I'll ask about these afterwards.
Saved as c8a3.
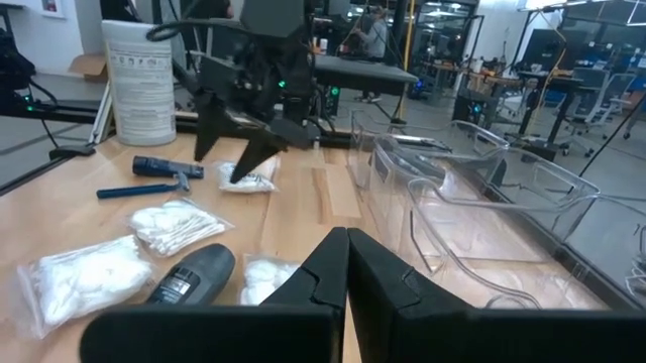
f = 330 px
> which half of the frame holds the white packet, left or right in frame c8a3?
left
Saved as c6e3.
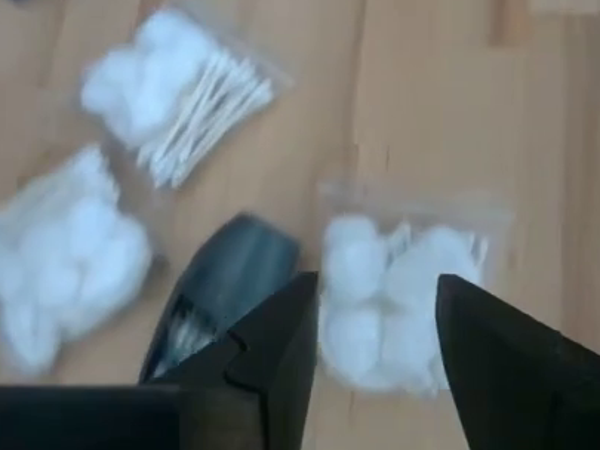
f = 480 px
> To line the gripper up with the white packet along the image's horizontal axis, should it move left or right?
right
